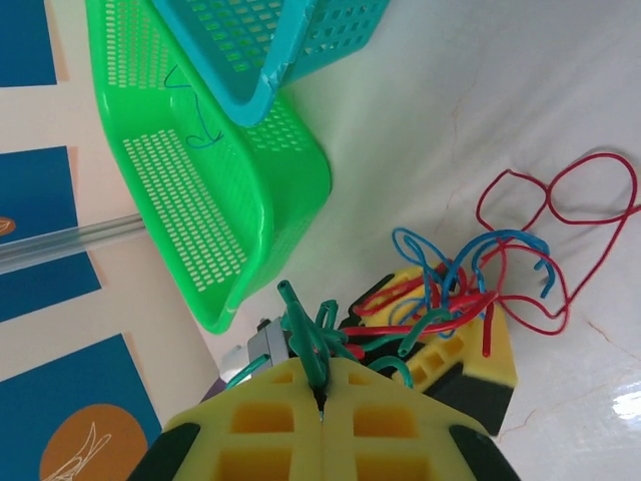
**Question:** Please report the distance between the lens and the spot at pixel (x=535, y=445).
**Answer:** Depth: 263 millimeters.

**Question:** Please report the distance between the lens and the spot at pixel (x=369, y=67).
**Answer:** Depth: 279 millimeters.

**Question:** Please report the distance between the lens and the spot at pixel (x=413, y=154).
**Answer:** Depth: 272 millimeters.

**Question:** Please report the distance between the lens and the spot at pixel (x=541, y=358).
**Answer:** Depth: 241 millimeters.

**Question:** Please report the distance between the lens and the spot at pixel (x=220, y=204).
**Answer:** Depth: 510 millimeters.

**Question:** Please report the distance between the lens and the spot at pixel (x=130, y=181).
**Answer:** Depth: 500 millimeters.

